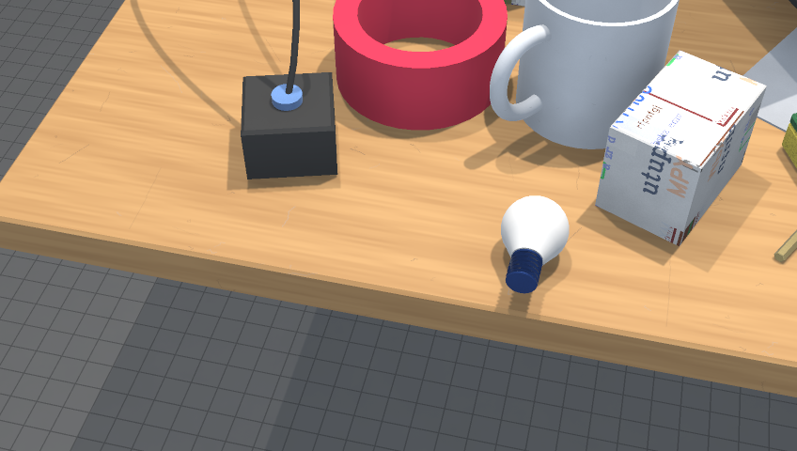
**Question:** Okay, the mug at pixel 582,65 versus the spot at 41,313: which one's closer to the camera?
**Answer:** the mug at pixel 582,65

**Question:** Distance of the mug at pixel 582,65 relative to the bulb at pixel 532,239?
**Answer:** around 11.0 cm

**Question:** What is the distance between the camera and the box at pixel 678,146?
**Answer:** around 55.2 cm

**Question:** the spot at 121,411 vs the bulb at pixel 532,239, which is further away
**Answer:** the spot at 121,411

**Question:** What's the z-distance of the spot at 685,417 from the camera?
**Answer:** around 147.8 cm

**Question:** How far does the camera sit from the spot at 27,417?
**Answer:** around 148.3 cm

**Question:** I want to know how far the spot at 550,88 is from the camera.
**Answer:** around 61.8 cm

